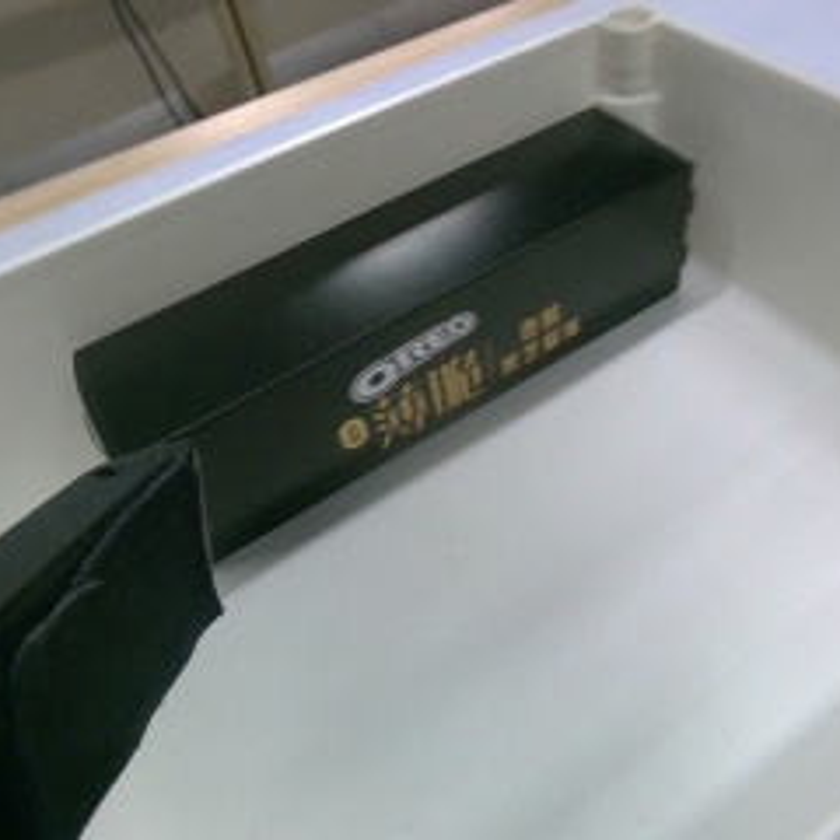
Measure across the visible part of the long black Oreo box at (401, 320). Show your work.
True span ≈ 6.8 cm
Edges: (354, 221), (449, 420)
Span in pixels = √((449 − 354)² + (420 − 221)²) = 221 px
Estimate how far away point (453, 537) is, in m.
0.223
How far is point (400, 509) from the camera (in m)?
0.231
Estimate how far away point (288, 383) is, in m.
0.197
